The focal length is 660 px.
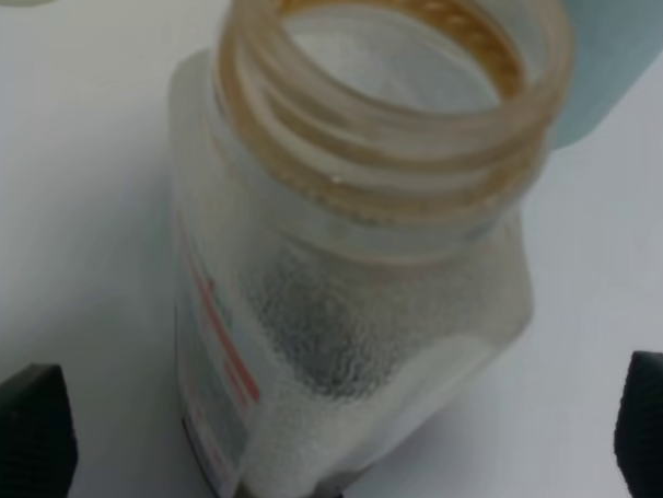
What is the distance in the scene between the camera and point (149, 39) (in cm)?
26.2

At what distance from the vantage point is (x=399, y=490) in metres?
0.191

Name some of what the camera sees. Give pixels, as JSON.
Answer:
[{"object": "bottle", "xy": [351, 265]}]

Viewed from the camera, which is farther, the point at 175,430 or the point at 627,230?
the point at 627,230

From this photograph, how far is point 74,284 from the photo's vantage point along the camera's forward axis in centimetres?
20.2

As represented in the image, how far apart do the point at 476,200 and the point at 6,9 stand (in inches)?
7.52

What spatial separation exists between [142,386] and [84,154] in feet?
0.280

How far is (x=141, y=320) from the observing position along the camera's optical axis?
200mm

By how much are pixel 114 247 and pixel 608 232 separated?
0.179 meters

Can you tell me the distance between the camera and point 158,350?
19.7 cm

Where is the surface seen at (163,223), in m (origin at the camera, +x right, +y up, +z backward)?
(-0.055, 0.008, -0.219)

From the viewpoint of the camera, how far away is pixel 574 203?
259mm

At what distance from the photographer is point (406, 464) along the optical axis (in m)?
0.195

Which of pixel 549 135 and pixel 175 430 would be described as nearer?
pixel 175 430

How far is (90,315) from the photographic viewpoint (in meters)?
0.198

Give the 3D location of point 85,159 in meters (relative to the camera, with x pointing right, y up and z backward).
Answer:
(-0.083, 0.030, -0.226)

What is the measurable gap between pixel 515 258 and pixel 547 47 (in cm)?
7.2
